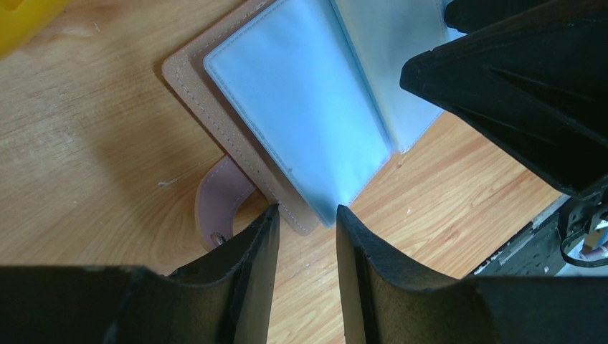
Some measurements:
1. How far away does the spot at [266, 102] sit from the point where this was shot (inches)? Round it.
5 in.
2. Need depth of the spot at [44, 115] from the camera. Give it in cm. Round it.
10 cm.
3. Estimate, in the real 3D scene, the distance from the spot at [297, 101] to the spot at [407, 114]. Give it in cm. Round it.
6 cm.
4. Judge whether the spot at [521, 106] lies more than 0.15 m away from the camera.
No.
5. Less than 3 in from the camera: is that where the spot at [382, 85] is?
No.
